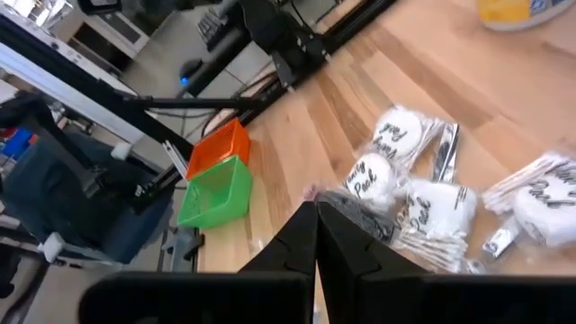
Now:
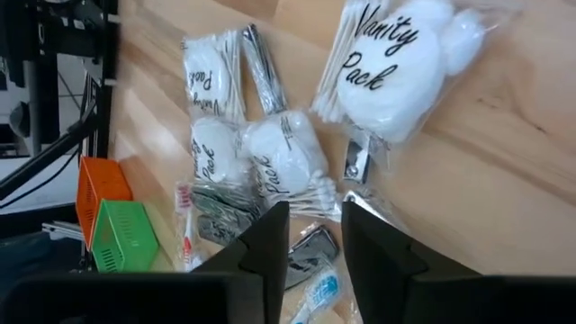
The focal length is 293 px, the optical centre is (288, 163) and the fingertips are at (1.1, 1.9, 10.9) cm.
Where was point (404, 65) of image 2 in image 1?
out of view
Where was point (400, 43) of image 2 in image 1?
out of view
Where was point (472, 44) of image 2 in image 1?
out of view
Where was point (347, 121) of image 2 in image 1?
[505, 216]
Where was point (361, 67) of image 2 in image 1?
[544, 191]
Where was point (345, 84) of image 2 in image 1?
[526, 194]
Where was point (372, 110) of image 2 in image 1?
[543, 217]
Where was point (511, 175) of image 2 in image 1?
out of view
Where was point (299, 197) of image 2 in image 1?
[434, 243]
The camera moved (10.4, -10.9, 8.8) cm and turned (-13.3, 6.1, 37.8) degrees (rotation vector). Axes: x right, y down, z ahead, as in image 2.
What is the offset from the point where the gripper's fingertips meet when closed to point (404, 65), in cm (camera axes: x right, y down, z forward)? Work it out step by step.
Same point in image 1: out of view, so can't triangulate
Estimated depth ≈ 14.7 cm
Right of the camera = (x − centre x) × depth ÷ focal length = (404 − 288) × 14.7 ÷ 293 = 5.8 cm
Down from the camera = (y − centre y) × depth ÷ focal length = (65 − 163) × 14.7 ÷ 293 = -4.9 cm
Offset = (right, down, depth) − fingertips = (5.8, -4.9, 14.7) − (1.1, 1.9, 10.9) = (4.7, -6.8, 3.8) cm
Would closing now pinch that exact spot? no
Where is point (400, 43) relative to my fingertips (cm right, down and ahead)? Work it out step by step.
Same point in image 1: out of view, so can't triangulate
Estimated depth ≈ 14.9 cm
Right of the camera = (x − centre x) × depth ÷ focal length = (400 − 288) × 14.9 ÷ 293 = 5.7 cm
Down from the camera = (y − centre y) × depth ÷ focal length = (43 − 163) × 14.9 ÷ 293 = -6.1 cm
Offset = (right, down, depth) − fingertips = (5.7, -6.1, 14.9) − (1.1, 1.9, 10.9) = (4.6, -8.0, 4.0) cm
Would closing now pinch that exact spot? no
